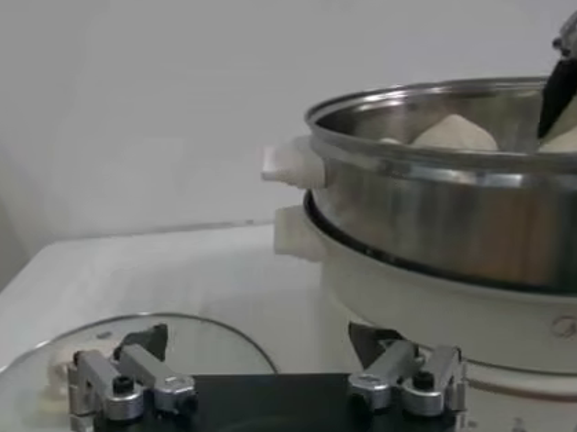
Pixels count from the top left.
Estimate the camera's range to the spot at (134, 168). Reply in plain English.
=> Along the camera's viewing axis, the spot at (134, 168) is 67.0 centimetres out.
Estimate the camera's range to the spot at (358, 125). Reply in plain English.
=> Along the camera's viewing axis, the spot at (358, 125) is 44.2 centimetres out.
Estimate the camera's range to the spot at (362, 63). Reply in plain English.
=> Along the camera's viewing axis, the spot at (362, 63) is 65.4 centimetres out.
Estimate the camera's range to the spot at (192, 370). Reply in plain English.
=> Along the camera's viewing axis, the spot at (192, 370) is 40.6 centimetres out.
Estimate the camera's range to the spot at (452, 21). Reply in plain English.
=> Along the camera's viewing axis, the spot at (452, 21) is 64.5 centimetres out.
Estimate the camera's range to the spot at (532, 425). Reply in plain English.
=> Along the camera's viewing axis, the spot at (532, 425) is 27.7 centimetres out.
